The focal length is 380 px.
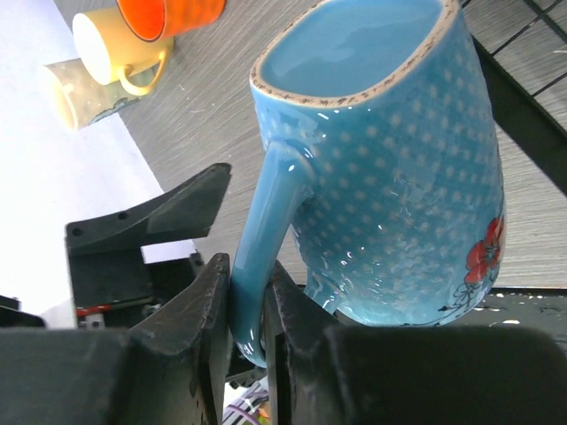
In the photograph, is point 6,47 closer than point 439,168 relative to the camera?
No

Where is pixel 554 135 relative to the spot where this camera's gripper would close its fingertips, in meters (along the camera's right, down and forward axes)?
(0.173, -0.065, 0.088)

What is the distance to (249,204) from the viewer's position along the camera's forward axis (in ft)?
1.854

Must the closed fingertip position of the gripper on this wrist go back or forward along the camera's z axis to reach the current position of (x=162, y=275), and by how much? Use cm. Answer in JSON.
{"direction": "forward", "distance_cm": 12.8}

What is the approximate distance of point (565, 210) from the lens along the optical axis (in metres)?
0.290

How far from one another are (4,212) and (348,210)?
0.748 metres

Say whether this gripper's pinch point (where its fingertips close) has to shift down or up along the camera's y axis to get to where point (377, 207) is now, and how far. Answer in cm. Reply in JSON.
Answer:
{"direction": "up", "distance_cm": 2.1}

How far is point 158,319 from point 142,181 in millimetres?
786

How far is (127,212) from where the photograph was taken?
0.256 meters

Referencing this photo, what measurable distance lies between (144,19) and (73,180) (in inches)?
17.79

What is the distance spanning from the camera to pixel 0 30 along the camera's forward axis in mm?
681

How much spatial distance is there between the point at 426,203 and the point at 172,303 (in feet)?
0.244

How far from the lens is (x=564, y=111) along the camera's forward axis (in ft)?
0.861

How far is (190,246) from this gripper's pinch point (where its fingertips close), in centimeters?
69.0

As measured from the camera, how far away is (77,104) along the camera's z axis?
485 mm

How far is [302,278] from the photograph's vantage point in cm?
56.7

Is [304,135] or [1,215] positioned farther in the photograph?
[1,215]

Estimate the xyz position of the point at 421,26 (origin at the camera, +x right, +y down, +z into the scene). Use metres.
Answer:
(0.033, -0.045, 0.096)

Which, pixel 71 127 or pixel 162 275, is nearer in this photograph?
pixel 162 275

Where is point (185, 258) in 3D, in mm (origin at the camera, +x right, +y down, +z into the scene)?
(-77, 37, 297)

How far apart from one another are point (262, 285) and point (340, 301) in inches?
1.68

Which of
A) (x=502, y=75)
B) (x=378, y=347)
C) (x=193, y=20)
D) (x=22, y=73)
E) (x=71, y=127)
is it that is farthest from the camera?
(x=22, y=73)

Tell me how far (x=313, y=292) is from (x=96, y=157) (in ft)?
2.435

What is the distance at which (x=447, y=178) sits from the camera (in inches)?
4.24

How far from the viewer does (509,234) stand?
0.326 m

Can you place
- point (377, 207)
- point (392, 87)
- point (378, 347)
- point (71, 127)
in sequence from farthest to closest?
point (71, 127), point (377, 207), point (392, 87), point (378, 347)

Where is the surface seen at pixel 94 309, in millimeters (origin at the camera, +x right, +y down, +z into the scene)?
(-120, 62, 234)
